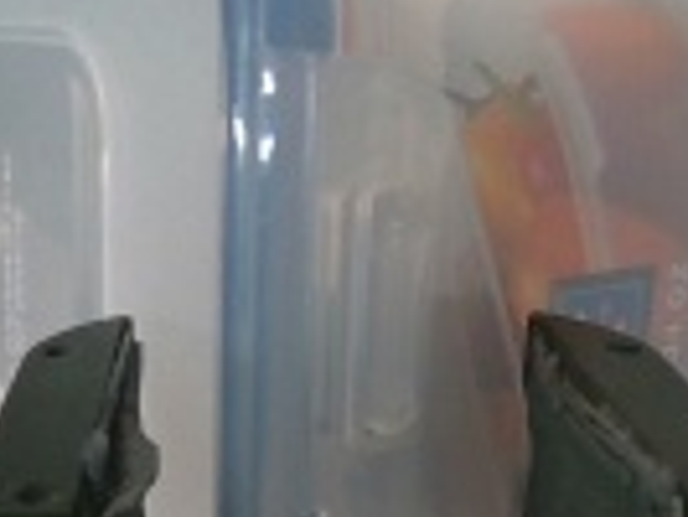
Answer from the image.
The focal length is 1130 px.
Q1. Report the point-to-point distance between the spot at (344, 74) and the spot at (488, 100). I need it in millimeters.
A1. around 18 millimetres

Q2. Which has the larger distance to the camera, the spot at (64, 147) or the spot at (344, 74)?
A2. the spot at (64, 147)

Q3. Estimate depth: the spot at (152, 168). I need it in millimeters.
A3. around 101 millimetres

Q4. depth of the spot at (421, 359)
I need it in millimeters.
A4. around 86 millimetres

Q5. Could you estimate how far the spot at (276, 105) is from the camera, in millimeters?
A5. around 79 millimetres

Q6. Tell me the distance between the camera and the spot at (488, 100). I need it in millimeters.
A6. around 93 millimetres

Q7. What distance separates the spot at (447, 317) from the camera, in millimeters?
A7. around 88 millimetres

